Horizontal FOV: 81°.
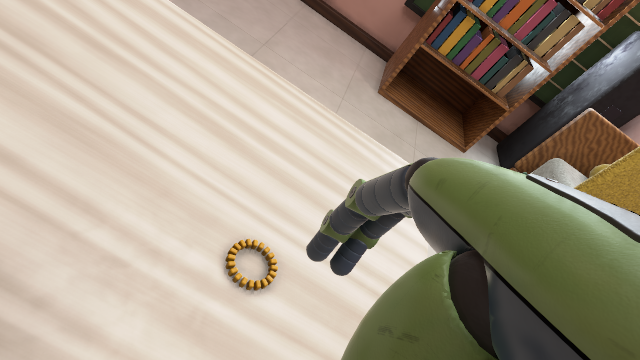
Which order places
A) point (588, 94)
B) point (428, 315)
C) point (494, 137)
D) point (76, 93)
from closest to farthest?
point (428, 315)
point (76, 93)
point (588, 94)
point (494, 137)

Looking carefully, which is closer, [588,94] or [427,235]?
[427,235]

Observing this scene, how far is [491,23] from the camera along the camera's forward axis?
233.5 cm

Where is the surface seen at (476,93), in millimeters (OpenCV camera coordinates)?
(1307, -723, 3160)

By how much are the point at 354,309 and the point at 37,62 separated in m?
0.510

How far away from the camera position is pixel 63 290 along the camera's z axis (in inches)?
13.41

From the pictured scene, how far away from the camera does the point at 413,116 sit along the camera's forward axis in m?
2.839

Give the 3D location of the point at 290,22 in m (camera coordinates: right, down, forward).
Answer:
(-0.216, -1.153, 2.770)

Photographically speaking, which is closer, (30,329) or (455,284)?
(455,284)

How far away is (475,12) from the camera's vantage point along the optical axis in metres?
2.319

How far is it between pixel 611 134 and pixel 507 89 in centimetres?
67.1

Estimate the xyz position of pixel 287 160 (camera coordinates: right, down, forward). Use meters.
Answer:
(-0.052, -0.031, 0.603)

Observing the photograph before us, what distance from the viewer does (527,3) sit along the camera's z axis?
2.266 m

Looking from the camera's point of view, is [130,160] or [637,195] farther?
[637,195]

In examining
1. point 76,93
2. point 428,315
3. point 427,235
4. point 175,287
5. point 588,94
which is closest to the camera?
point 428,315

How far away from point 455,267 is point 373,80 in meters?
2.946

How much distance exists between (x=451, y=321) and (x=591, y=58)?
356.8 centimetres

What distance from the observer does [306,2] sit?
3.108m

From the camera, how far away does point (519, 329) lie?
6.1 cm

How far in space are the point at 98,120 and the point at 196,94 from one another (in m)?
0.157

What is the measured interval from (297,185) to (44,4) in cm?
44.5

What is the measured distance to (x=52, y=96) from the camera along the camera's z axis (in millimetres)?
456

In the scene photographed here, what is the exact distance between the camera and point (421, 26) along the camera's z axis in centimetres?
271.8
